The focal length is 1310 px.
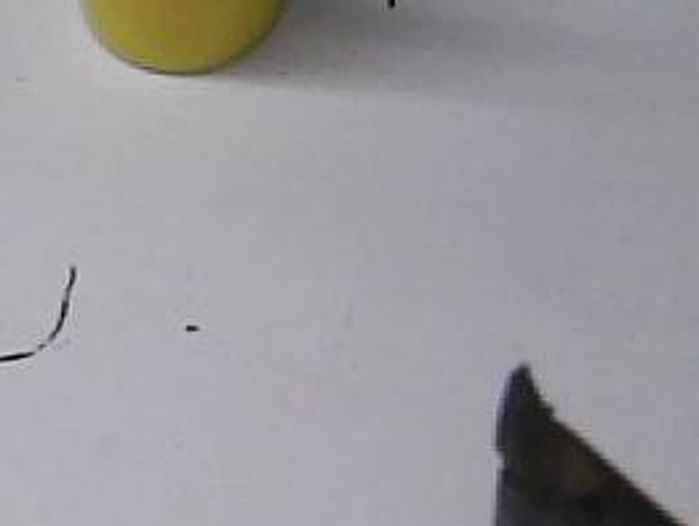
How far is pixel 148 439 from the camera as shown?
333mm

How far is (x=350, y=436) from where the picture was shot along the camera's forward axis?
34.1 centimetres

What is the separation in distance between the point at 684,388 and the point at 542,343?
3.7cm

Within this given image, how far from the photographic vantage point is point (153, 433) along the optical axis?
334 mm

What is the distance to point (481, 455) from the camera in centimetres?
34.3

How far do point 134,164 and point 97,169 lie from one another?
0.011 metres

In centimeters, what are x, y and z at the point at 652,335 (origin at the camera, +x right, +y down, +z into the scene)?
(8.0, 1.9, 36.5)

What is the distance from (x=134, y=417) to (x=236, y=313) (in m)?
0.040

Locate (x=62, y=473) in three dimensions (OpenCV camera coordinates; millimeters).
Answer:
(-71, 52, 325)

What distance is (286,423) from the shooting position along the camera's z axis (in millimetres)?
340

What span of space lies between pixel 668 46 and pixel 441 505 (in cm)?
16.7

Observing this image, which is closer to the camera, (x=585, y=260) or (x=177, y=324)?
(x=177, y=324)

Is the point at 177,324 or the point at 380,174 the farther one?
the point at 380,174

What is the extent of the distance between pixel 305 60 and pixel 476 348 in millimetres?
104

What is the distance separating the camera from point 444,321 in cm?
35.9

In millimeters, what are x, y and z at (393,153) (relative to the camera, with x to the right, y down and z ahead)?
(13, -32, 384)

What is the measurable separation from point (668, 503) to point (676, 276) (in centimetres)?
6.5

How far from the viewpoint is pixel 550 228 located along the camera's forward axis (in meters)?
0.378

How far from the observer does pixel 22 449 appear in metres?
0.327

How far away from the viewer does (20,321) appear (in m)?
0.343
